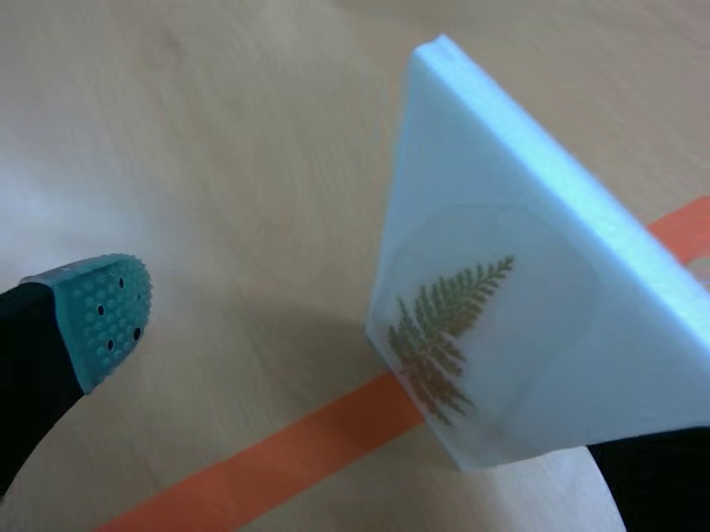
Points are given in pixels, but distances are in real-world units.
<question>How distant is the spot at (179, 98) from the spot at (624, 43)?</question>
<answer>22.7 cm</answer>
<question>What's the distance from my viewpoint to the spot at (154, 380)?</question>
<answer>15.2 cm</answer>
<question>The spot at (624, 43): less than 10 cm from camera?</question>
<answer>no</answer>
